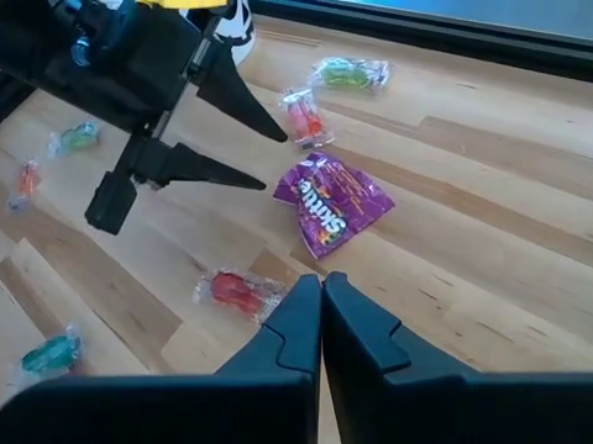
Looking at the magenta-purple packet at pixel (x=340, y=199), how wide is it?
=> approximately 63 millimeters
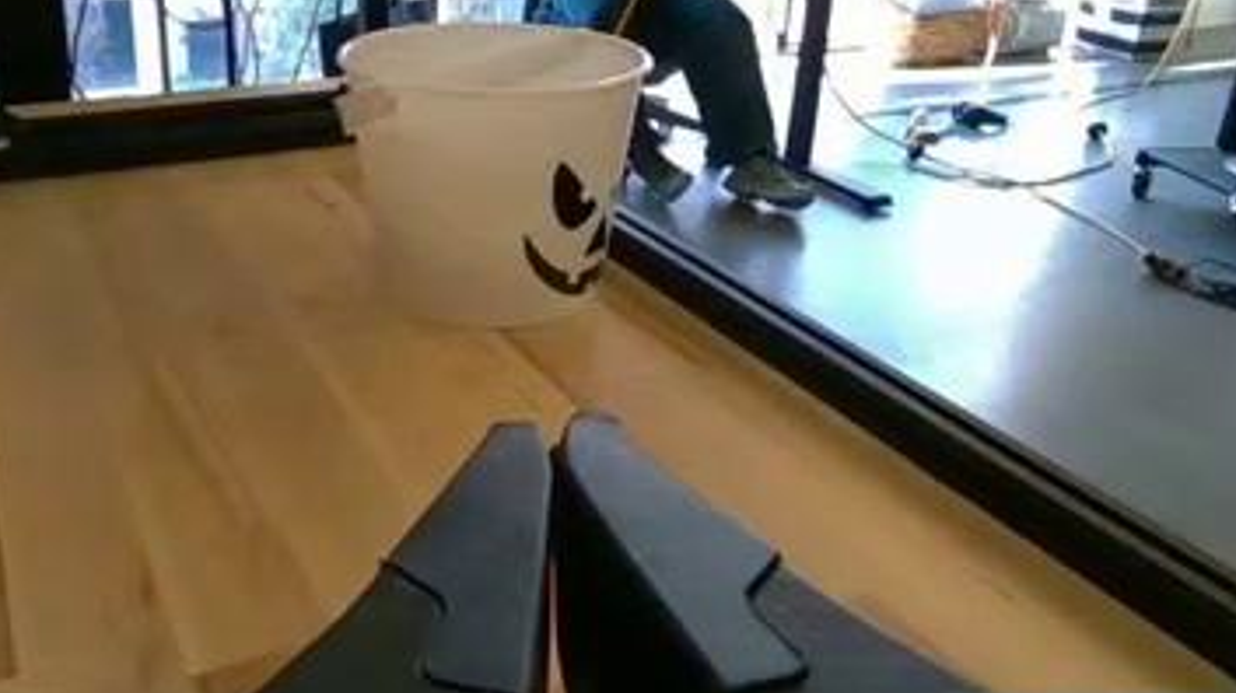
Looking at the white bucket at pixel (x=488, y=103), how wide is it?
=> approximately 117 millimeters
